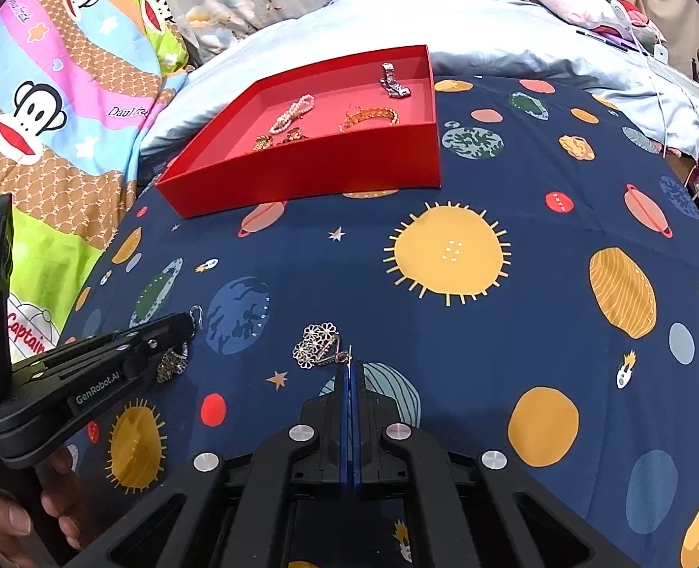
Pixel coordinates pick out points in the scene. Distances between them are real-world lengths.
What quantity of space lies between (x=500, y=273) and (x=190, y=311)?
0.653ft

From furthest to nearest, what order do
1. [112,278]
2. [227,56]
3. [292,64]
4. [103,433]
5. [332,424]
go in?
1. [227,56]
2. [292,64]
3. [112,278]
4. [103,433]
5. [332,424]

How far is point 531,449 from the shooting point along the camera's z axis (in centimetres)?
9.7

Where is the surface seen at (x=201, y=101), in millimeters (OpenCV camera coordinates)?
(-259, -324, 421)

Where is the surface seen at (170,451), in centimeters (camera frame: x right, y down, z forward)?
(-10.7, 9.8, 13.8)

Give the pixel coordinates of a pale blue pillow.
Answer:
(496, 21)

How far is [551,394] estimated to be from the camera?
0.11m

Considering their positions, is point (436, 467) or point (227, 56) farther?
point (227, 56)

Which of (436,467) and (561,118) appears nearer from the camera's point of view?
(436,467)

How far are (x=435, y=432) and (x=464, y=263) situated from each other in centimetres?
8.8

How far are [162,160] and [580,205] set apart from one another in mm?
641

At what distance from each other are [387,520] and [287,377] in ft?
0.28

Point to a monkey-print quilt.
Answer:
[53, 90]

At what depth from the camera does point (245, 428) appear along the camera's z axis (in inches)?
5.42

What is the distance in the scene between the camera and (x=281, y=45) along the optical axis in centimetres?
55.8

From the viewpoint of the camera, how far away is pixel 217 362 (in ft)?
0.54

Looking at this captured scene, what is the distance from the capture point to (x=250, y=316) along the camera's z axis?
0.578ft

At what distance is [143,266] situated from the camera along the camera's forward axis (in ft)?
0.82

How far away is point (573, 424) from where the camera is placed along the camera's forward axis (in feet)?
0.31
